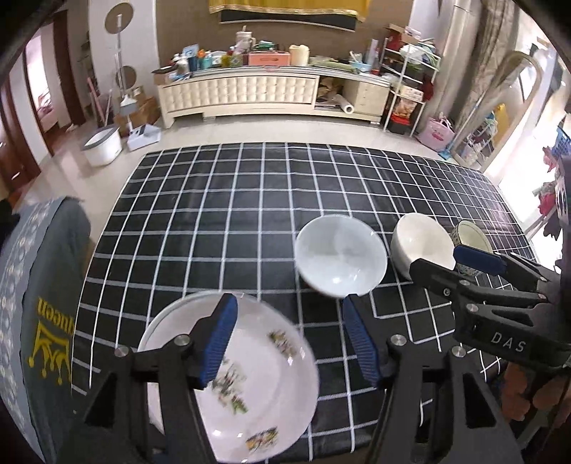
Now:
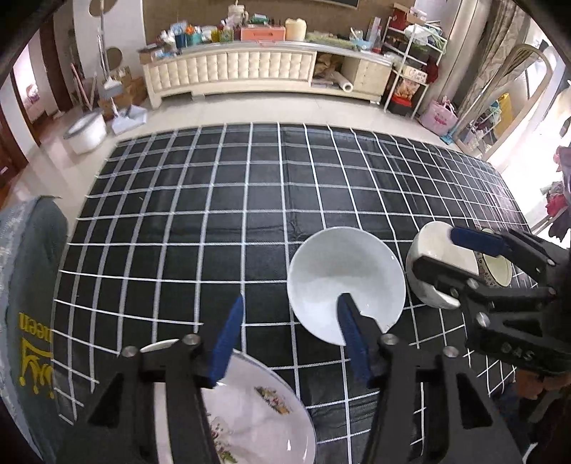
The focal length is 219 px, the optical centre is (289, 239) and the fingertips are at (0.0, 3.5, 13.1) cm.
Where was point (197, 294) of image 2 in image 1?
[222, 270]
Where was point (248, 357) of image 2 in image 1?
[263, 306]
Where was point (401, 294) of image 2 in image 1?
[382, 267]
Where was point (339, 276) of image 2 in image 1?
[334, 255]
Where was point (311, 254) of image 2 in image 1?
[311, 236]
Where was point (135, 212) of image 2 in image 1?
[166, 209]
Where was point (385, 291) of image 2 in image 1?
[371, 266]
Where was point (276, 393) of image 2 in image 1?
[286, 335]
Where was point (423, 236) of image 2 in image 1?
[403, 225]
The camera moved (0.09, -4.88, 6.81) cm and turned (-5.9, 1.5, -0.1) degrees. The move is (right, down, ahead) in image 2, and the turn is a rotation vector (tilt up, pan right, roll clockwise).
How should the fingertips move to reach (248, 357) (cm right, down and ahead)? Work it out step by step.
In image 1: (263, 306)
Lens distortion: too large to triangulate
Depth by eye ~ 15.4 cm
Right of the camera ~ -3.2 cm
Down from the camera ~ 9.3 cm
Offset = (right, down, depth) - fingertips = (-3.2, 9.3, 15.4) - (0.0, 3.5, 13.1) = (-3.2, 5.8, 2.3) cm
Between the fingers? no
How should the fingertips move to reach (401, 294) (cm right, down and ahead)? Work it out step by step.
In image 1: (382, 267)
Lens distortion: too large to triangulate
Depth by eye ~ 18.8 cm
Right of the camera ~ 10.9 cm
Down from the camera ~ 5.3 cm
Offset = (right, down, depth) - fingertips = (10.9, 5.3, 18.8) - (0.0, 3.5, 13.1) = (10.9, 1.8, 5.7) cm
Between the fingers? no
